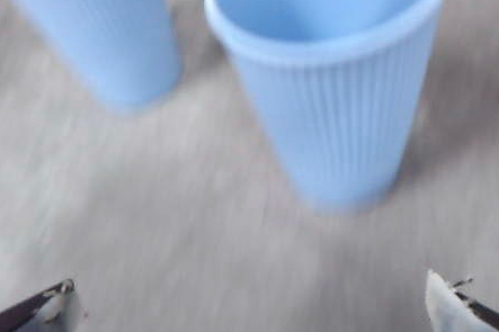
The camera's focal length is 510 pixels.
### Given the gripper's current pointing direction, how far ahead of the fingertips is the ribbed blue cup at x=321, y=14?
approximately 12.4 centimeters

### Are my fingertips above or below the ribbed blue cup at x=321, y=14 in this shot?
below

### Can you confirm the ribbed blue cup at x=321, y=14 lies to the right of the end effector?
yes

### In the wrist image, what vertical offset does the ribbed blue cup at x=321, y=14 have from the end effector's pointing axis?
6.7 centimeters up

